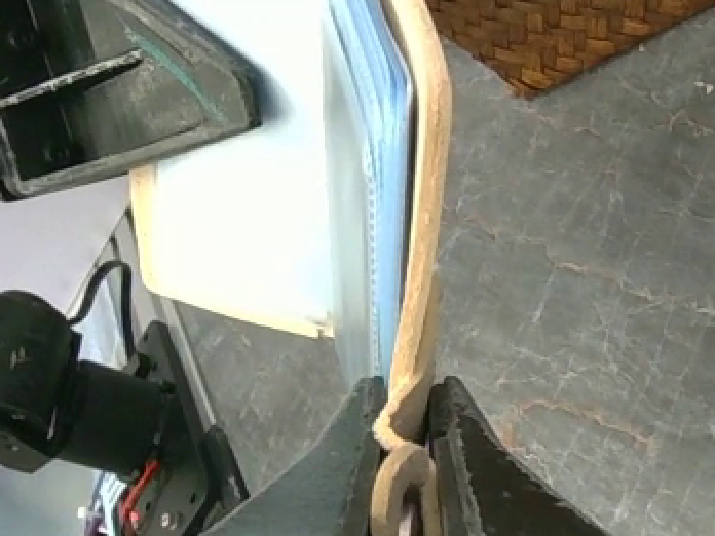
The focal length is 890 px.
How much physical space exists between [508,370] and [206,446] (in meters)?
0.236

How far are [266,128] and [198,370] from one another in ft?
1.343

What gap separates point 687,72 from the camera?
0.335 metres

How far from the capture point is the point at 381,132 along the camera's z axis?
128 mm

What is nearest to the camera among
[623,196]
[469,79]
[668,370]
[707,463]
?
[707,463]

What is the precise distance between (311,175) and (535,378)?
17.3 cm

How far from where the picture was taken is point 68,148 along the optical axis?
0.236 m

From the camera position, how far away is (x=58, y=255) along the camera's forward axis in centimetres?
84.0

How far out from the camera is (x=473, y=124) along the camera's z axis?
43.8 centimetres

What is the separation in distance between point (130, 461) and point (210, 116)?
399 mm

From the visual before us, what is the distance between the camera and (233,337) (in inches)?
22.08

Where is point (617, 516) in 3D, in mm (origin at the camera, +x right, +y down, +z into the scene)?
(86, 82, 284)

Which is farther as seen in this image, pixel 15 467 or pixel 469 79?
pixel 15 467

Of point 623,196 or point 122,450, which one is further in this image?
point 122,450

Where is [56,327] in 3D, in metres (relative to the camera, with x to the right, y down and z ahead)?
(-0.173, 0.035, 0.525)

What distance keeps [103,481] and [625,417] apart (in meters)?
0.425

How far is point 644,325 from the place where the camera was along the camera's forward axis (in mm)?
305

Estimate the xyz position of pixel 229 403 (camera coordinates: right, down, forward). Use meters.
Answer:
(-0.075, 0.081, 0.534)

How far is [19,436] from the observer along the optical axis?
498 mm

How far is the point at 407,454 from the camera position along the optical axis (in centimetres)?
10.7

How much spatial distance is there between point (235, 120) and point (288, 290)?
1.76 inches

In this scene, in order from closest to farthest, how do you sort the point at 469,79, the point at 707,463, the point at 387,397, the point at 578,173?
the point at 387,397 < the point at 707,463 < the point at 578,173 < the point at 469,79

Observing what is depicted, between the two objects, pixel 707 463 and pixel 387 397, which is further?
pixel 707 463
